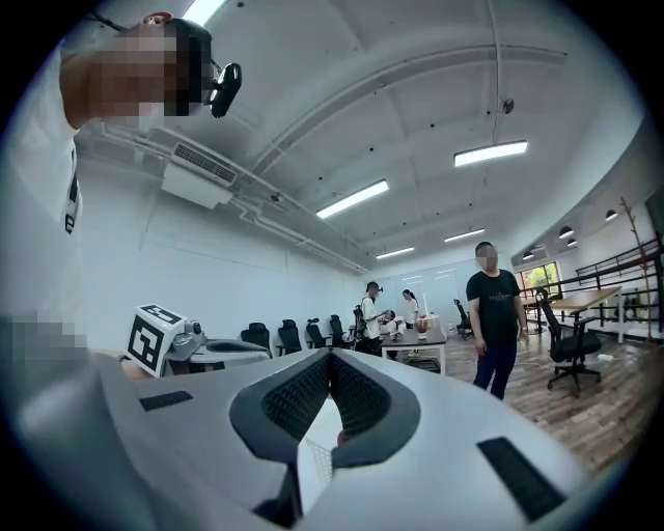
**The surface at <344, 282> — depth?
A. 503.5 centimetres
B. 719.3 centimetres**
A

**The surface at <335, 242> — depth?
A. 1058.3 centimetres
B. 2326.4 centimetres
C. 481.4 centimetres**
C

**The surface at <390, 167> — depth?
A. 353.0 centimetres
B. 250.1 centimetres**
B

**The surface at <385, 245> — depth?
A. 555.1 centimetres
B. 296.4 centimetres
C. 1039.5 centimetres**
A

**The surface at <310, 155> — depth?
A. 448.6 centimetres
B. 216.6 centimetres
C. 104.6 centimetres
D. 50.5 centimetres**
B

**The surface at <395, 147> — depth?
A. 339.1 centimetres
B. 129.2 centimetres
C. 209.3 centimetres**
C

